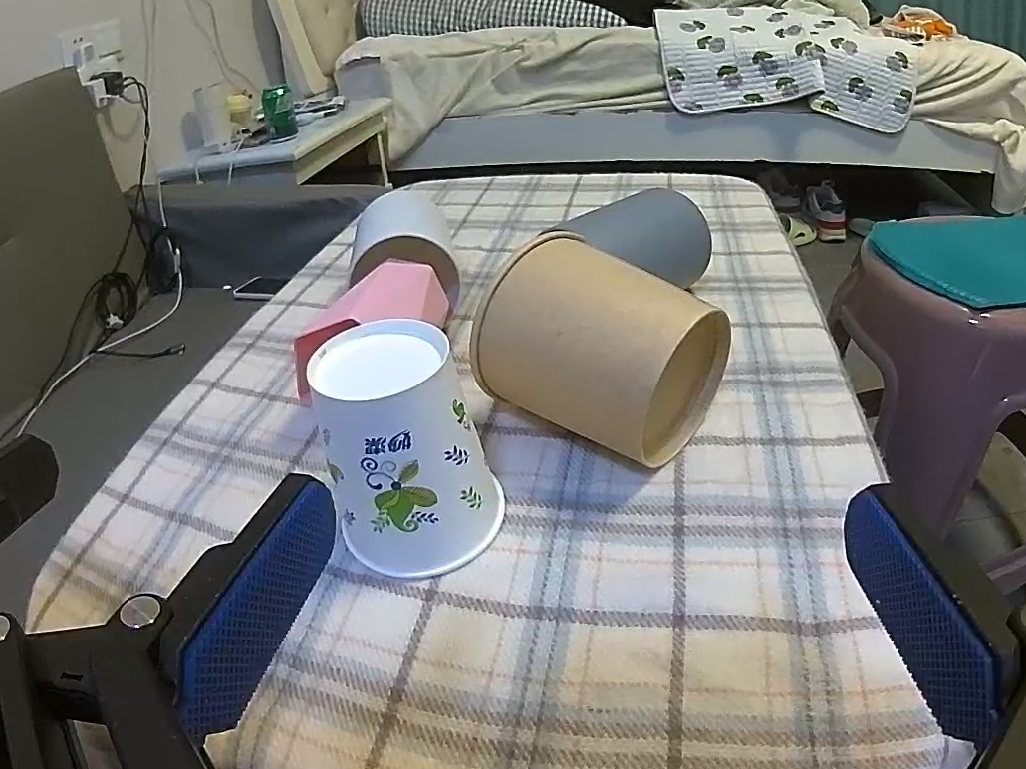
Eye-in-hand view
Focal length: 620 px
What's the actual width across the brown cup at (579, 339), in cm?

Approx. 7 cm.

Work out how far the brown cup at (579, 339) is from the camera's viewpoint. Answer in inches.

Approx. 10 in.

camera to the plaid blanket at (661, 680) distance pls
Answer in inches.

Approx. 7 in.

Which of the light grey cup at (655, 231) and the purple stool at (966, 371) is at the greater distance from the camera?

The purple stool.

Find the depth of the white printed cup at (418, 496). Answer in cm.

Approx. 20 cm.

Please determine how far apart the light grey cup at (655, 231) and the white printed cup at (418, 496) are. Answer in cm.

Approx. 21 cm.

